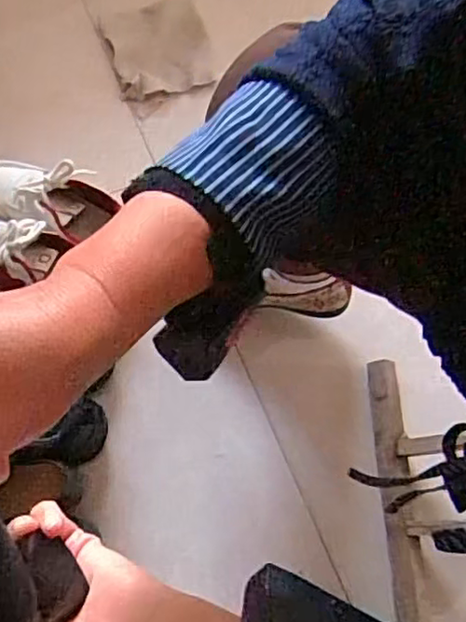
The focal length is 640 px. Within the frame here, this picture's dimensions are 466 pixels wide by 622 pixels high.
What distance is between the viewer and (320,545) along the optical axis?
819 mm

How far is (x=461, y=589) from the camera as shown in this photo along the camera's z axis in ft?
2.601

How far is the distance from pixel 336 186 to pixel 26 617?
260 mm

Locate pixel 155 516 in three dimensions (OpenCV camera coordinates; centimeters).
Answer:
(-9.9, 25.1, 77.5)

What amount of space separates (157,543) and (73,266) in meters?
0.580

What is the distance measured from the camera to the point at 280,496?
2.706ft

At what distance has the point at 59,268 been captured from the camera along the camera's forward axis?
0.272 metres

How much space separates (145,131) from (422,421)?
0.553 m

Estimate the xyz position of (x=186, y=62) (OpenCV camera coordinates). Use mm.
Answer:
(-79, -399, 1018)

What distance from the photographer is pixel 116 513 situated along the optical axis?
0.759 meters

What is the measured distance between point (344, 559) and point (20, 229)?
570 millimetres

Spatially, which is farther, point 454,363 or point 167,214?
point 454,363

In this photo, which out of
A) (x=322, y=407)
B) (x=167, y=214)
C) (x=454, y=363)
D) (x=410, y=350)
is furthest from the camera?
(x=322, y=407)

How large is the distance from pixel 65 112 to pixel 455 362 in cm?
78.5

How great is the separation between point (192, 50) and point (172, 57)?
33mm

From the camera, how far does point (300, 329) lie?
3.173ft

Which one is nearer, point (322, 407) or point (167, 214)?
point (167, 214)

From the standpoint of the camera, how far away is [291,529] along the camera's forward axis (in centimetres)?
81.8

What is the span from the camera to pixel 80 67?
984 mm

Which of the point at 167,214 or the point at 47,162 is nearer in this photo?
the point at 167,214

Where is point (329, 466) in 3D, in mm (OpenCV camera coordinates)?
(121, 207, 883)

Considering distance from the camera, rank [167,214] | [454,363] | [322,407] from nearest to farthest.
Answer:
[167,214]
[454,363]
[322,407]

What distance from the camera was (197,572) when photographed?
2.520 ft
